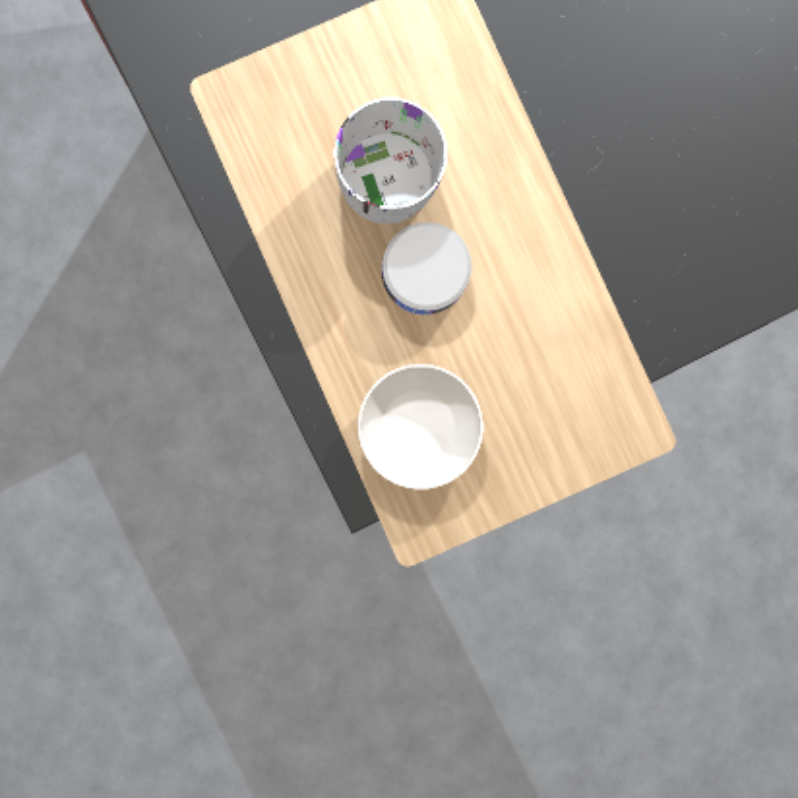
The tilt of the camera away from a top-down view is 5°.
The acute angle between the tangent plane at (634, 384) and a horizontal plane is 0°.
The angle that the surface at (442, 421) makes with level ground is 1°.
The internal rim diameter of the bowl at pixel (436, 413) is 11.4cm.
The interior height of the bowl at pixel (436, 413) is 2.8cm.
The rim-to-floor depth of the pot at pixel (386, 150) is 7.7cm.
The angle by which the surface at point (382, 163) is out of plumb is 90°.
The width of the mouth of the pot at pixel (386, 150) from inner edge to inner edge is 9.8cm.
